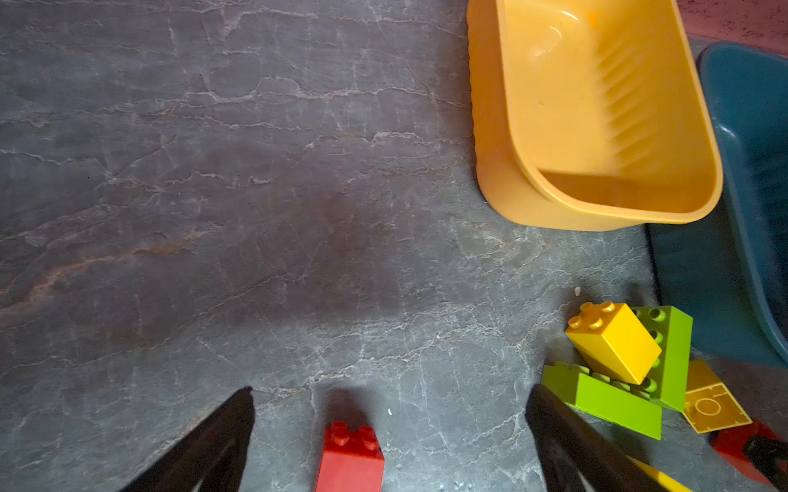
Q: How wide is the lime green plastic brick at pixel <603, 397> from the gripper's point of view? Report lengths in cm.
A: 2.3 cm.
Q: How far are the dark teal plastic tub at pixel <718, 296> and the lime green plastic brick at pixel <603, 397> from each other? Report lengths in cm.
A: 11.1 cm.
